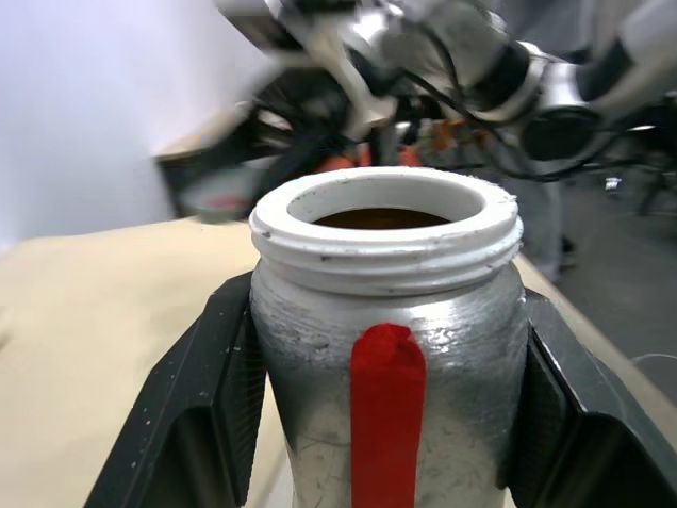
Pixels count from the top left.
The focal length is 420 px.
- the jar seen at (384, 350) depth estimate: 57 millimeters
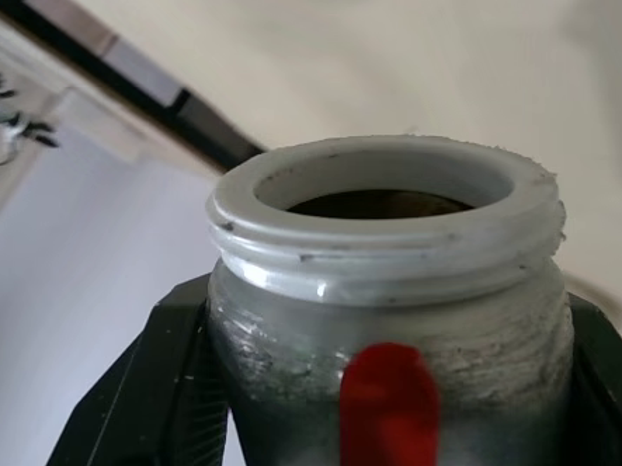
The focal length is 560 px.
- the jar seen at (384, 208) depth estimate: 79 millimeters
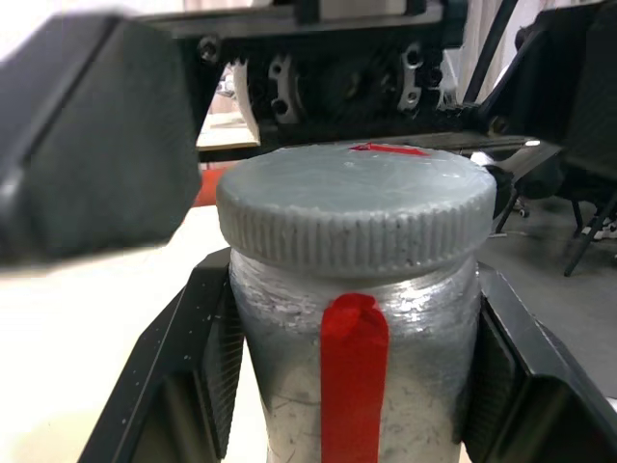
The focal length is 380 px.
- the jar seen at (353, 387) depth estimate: 61 millimeters
